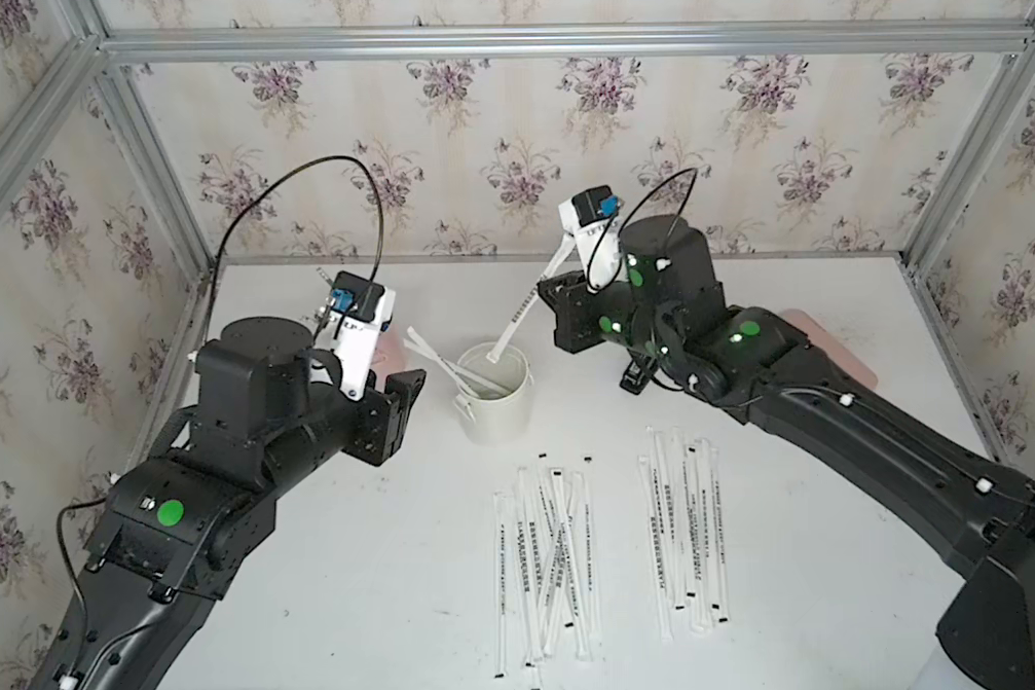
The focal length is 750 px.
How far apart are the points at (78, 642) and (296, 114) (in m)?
0.828
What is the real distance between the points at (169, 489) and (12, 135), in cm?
58.5
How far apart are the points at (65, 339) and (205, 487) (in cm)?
62.1
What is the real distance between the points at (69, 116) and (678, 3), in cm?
75.2
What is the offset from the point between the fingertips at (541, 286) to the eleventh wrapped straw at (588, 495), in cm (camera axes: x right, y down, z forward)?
6.1, 25.6, 16.9
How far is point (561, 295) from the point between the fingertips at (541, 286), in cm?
10.9
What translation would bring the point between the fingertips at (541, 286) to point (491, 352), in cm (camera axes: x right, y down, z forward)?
-5.8, 7.2, 10.5
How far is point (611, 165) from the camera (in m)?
1.148
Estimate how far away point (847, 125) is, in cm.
110.2
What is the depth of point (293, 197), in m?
1.160
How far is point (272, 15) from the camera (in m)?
0.967
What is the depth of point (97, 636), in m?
0.407
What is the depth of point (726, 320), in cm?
60.6
